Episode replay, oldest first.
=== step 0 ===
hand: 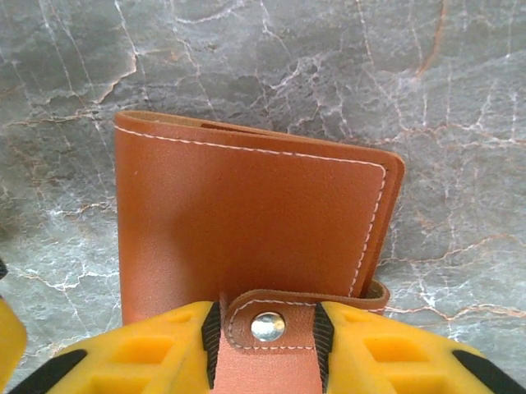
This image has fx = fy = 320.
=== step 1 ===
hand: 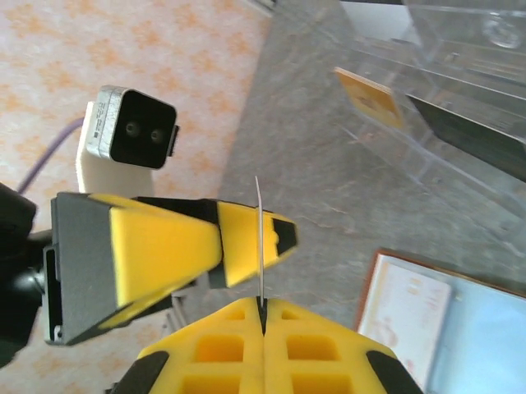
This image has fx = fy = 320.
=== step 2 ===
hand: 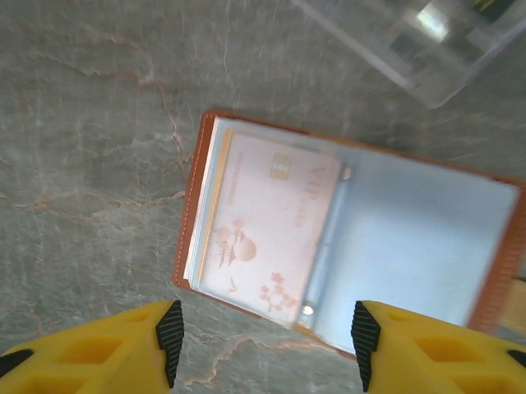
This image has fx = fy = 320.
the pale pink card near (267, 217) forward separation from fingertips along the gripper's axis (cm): 7.0
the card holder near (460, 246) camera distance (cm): 13.8
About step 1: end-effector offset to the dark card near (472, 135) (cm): right 12.2, up 2.1, forward 11.6
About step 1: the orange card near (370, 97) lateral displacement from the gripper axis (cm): right 8.8
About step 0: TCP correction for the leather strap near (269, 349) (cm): right 0.0, down 0.7
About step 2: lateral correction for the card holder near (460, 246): right
